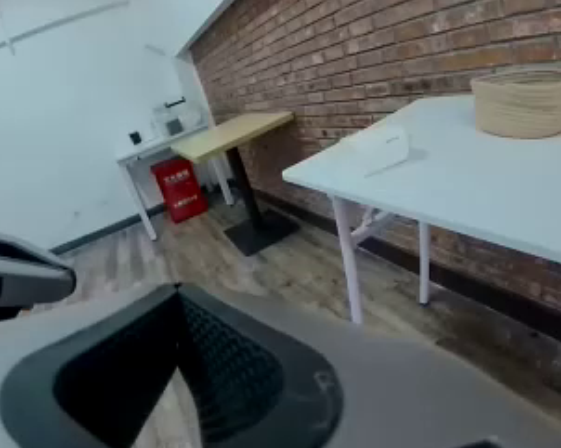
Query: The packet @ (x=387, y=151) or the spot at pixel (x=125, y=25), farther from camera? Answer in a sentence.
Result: Comparing the spot at pixel (x=125, y=25) and the packet @ (x=387, y=151), the more distant object is the spot at pixel (x=125, y=25).
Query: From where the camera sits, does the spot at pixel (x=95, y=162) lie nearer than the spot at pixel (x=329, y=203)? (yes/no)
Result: No
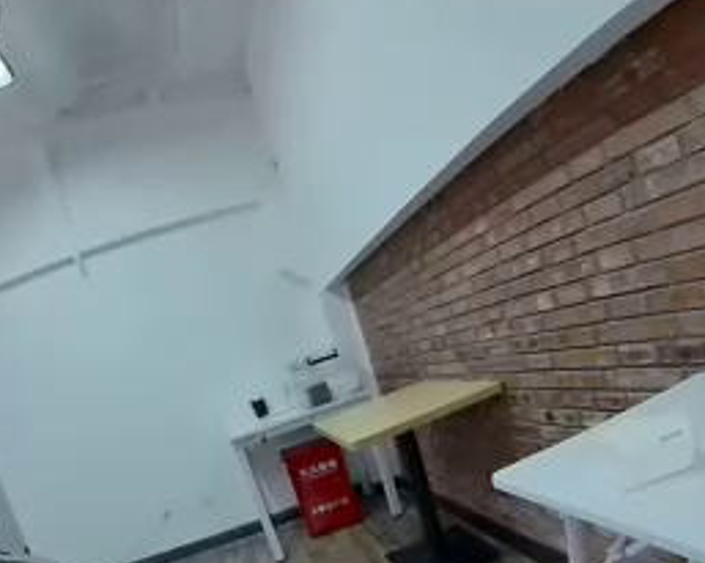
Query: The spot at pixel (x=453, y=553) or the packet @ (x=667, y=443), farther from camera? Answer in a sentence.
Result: Comparing the packet @ (x=667, y=443) and the spot at pixel (x=453, y=553), the more distant object is the spot at pixel (x=453, y=553).
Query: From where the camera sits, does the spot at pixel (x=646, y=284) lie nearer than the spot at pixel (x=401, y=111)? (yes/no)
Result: Yes
